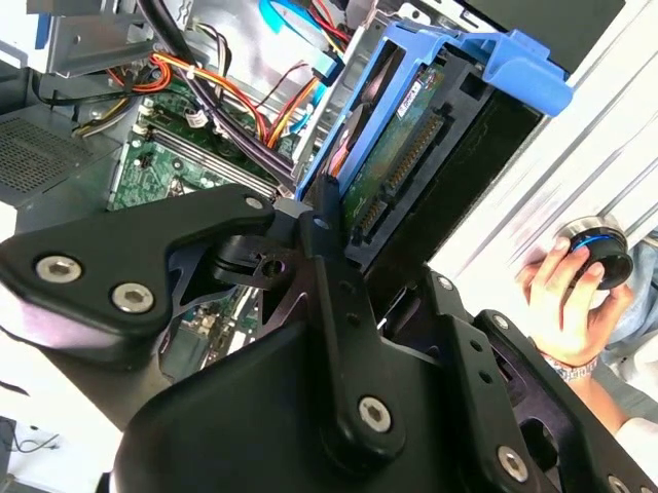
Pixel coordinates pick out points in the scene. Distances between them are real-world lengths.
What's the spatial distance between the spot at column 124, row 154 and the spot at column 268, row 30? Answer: Roughly 192 millimeters
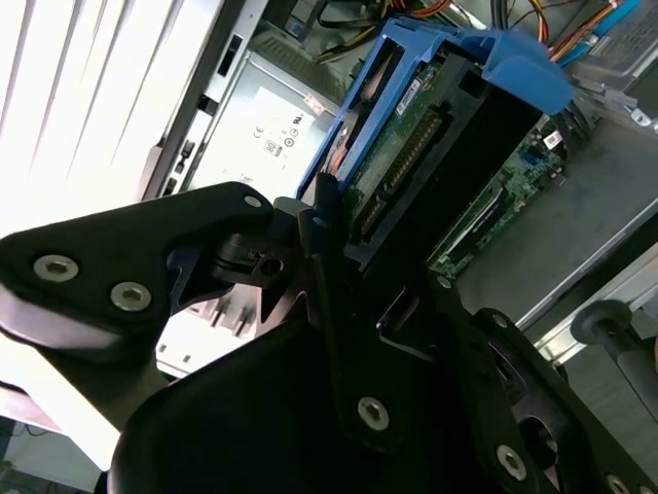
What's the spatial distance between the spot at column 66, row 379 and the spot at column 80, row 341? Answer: Roughly 6 millimeters
